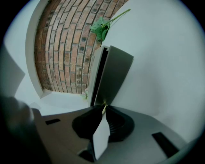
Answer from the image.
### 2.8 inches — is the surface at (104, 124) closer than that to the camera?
No

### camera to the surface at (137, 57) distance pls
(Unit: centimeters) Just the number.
6.7

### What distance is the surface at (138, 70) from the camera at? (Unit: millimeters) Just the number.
66

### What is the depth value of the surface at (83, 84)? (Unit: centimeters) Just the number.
50.2

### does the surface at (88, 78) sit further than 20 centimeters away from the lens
Yes

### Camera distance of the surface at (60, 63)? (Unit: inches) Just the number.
13.2

